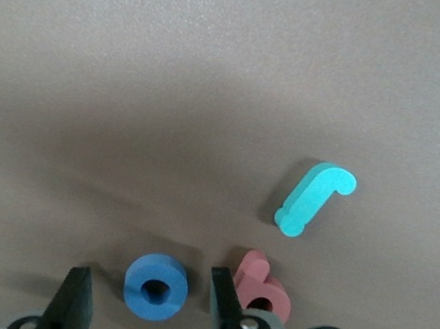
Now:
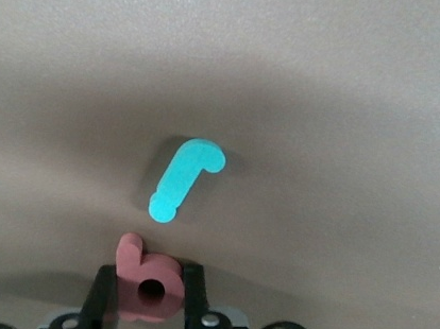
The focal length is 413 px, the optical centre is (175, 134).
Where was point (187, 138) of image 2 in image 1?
[319, 161]
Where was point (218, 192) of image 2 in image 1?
[337, 213]
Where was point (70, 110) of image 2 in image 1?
[217, 125]
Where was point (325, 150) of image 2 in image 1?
[437, 183]
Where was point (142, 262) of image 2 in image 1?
[262, 273]
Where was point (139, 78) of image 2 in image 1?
[285, 102]
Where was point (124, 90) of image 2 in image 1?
[270, 112]
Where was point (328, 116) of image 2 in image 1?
out of view
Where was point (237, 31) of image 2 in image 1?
[378, 69]
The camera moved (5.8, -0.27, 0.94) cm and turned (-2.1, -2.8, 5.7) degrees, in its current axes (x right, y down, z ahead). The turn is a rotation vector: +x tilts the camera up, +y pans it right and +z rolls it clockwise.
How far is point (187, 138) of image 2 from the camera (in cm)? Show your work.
Match in image 1: (319, 161)
Lens distortion: small
Without the rotation = (319, 161) rotated by (2.1, 2.8, -5.7) degrees = (343, 131)
Parallax in x = 343 - 187 = 156 px
Pixels from centre = 343 - 175 = 168 px
Depth = (focal length * move right - pixels from centre * move ahead) / parallax = (413 * 5.8 - 168 * 0.94) / 156 = (2395.4 - 157.92) / 156 = 2237.48 / 156 = 14.3 cm
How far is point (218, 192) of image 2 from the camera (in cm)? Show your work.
Match in image 1: (337, 213)
Lens distortion: small
Without the rotation = (337, 213) rotated by (2.1, 2.8, -5.7) degrees = (366, 181)
Parallax in x = 366 - 218 = 148 px
Pixels from centre = 366 - 175 = 191 px
Depth = (focal length * move right - pixels from centre * move ahead) / parallax = (413 * 5.8 - 191 * 0.94) / 148 = (2395.4 - 179.54) / 148 = 2215.86 / 148 = 15.0 cm
